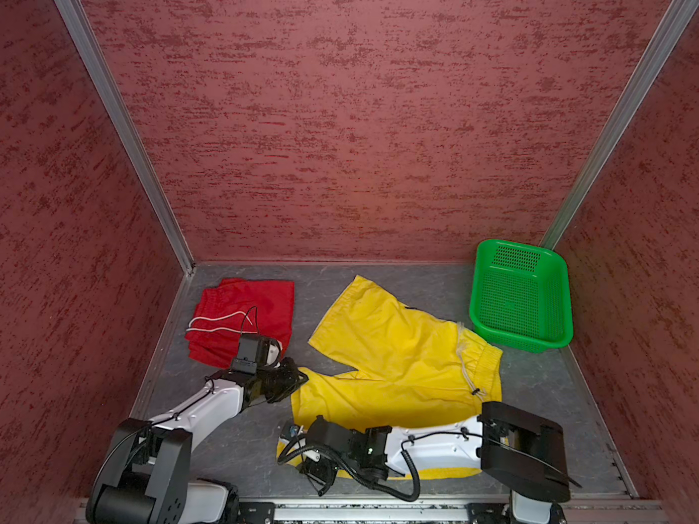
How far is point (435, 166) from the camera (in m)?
0.99
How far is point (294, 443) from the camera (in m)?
0.68
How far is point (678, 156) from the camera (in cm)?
74.7
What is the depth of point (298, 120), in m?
0.89
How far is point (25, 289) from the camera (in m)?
0.64
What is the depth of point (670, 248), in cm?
76.0
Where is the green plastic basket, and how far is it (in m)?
(521, 299), 1.137 m
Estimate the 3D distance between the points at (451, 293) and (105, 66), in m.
1.06
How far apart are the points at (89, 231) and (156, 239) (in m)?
0.29
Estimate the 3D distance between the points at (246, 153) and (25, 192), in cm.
48.2
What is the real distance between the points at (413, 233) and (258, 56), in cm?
63.9
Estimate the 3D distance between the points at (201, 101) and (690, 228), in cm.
108.8
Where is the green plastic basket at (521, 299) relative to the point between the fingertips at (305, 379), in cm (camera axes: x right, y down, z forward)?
64.7, -19.8, 23.4
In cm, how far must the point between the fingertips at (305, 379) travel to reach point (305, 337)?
15.7
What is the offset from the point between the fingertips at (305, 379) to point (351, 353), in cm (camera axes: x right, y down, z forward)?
11.5, -4.6, 11.0
